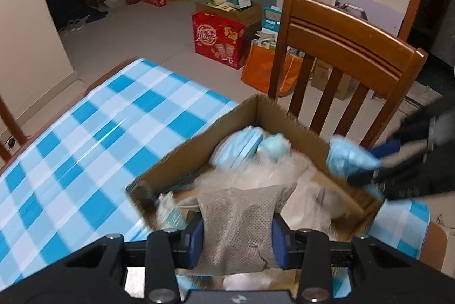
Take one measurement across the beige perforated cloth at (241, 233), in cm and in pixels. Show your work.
Physical size ≈ 4.7 cm
Opposite edges: (237, 188), (245, 272)
Size in the image = sqrt((245 - 237)^2 + (272 - 188)^2) = 84 px
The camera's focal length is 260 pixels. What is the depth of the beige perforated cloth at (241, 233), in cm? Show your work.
Depth = focal length * physical size / size in the image = 260 * 4.7 / 84 = 14.5 cm
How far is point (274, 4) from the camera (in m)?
1.788
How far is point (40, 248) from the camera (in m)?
0.317
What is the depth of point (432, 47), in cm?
188.4
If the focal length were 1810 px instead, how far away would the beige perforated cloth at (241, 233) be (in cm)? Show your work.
Depth = focal length * physical size / size in the image = 1810 * 4.7 / 84 = 101.3 cm
